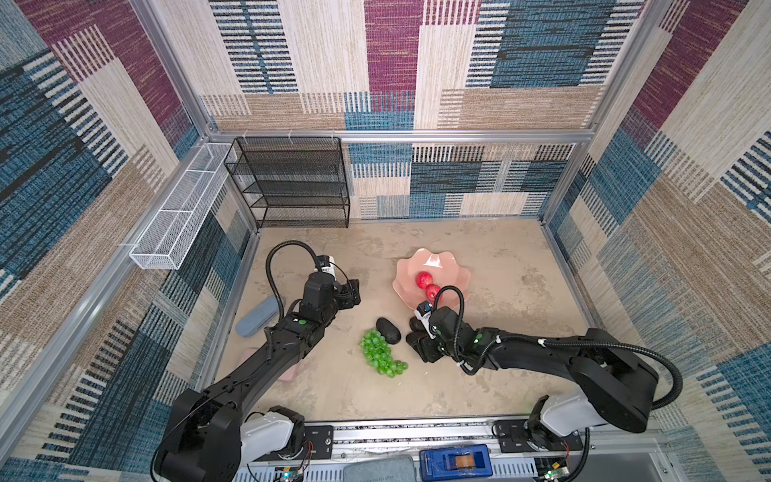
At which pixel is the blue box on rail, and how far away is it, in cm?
(472, 461), 67.3 cm
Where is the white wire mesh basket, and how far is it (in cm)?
(163, 242), 71.8 cm
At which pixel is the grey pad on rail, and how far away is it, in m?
(402, 469), 0.688 m
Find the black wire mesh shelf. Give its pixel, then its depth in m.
(288, 182), 1.123 m
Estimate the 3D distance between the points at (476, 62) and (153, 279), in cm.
99.3
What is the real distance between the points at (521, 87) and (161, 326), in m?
1.16
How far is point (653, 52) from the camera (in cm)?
75.5
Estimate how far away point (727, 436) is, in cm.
61.2
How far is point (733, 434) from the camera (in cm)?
59.8
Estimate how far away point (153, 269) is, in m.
0.74
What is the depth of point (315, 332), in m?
0.62
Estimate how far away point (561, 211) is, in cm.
117.4
